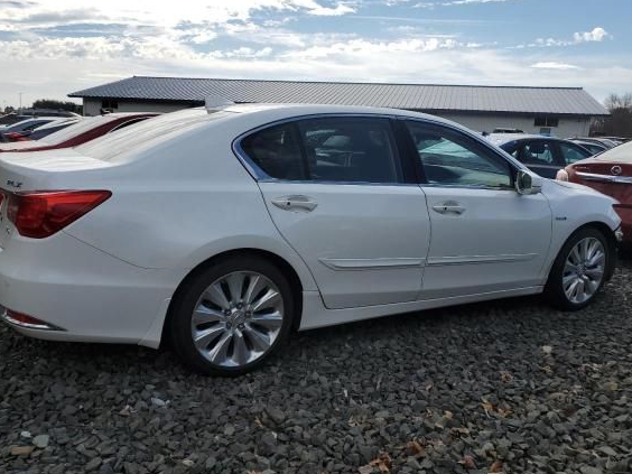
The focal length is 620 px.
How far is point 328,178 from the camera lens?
373 cm

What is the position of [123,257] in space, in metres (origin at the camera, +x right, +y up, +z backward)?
(-0.96, -0.10, -3.08)

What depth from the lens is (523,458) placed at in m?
2.88

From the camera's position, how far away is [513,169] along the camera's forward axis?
459 centimetres

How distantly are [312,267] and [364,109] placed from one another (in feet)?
3.91

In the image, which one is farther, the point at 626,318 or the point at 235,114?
the point at 626,318

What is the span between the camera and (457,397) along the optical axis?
3.44m

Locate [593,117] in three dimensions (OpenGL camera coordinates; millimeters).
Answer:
(22015, 9517, -49977)

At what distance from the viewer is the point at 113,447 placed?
2.78 meters

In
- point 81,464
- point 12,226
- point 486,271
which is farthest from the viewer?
point 486,271

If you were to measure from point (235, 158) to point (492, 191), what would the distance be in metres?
1.97

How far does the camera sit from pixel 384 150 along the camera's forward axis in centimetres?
402

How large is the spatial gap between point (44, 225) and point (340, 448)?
1781 mm

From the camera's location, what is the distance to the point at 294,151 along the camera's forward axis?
12.1 feet

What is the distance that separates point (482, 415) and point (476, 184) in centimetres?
175

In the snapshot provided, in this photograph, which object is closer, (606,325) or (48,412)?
(48,412)

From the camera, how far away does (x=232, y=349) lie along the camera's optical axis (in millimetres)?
3466

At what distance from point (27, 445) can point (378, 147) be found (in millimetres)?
2607

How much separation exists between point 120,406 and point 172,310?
55cm

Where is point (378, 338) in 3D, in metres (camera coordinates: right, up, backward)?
(0.42, -0.69, -4.19)

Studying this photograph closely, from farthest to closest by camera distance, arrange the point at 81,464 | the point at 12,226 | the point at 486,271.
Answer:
the point at 486,271 → the point at 12,226 → the point at 81,464

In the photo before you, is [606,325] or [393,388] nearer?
[393,388]

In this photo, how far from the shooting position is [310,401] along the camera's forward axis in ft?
10.8
